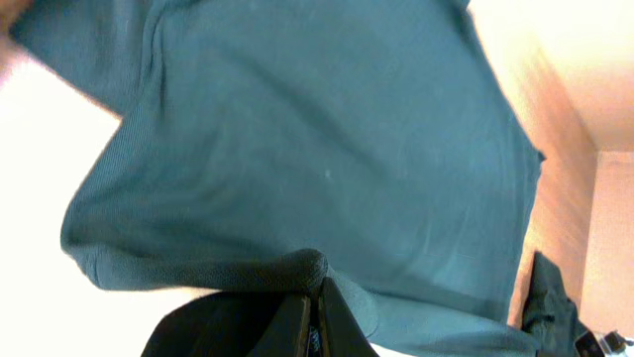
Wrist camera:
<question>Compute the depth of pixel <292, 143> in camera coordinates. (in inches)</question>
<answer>approximately 9.6 inches</answer>
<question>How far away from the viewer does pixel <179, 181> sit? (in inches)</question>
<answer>approximately 7.6 inches</answer>
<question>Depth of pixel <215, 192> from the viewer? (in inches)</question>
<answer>approximately 8.2 inches</answer>
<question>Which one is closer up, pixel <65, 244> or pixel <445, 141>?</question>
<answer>pixel <65, 244></answer>
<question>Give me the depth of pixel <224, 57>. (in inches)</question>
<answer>approximately 8.2 inches</answer>
